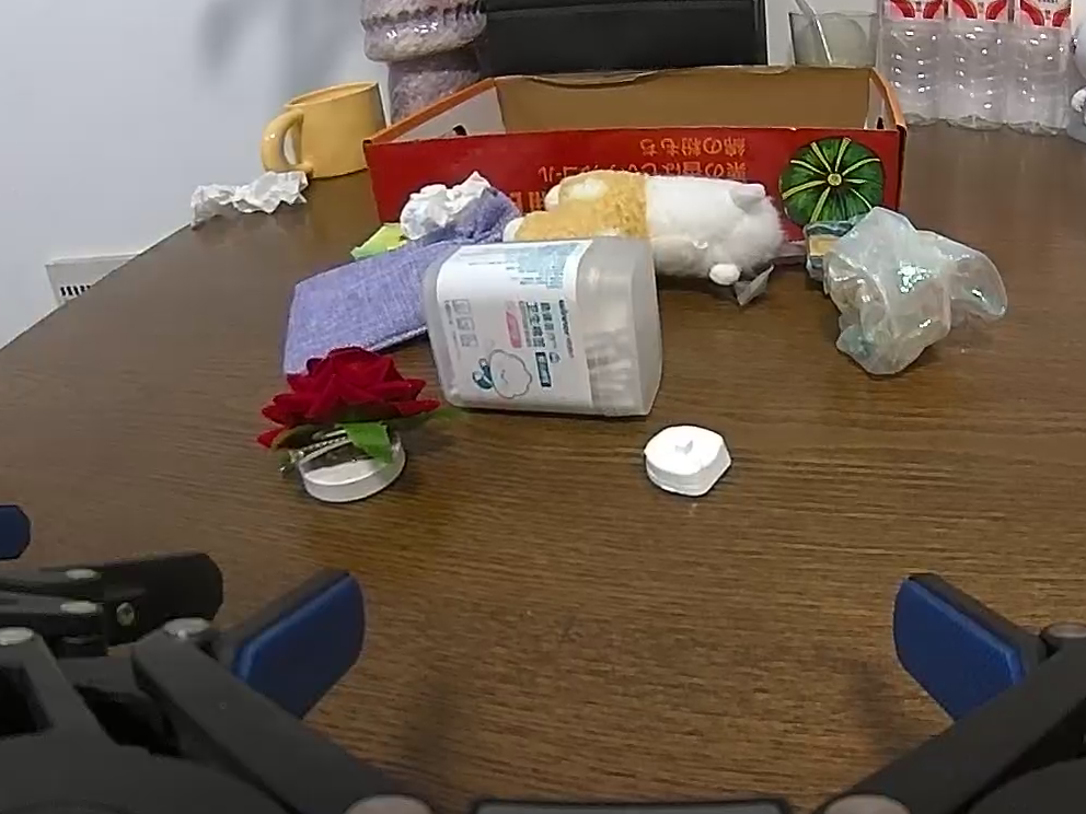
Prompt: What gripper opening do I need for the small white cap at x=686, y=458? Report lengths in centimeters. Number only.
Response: 3.0

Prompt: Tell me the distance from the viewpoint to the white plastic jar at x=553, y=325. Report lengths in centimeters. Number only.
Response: 29.7

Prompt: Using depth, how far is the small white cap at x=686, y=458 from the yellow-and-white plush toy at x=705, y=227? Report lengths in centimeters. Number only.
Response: 15.1

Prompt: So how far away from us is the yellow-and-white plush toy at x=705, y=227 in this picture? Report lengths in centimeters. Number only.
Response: 39.0

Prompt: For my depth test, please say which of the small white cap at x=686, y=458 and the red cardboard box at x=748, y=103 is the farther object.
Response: red cardboard box

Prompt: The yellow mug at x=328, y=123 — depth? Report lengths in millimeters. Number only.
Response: 697

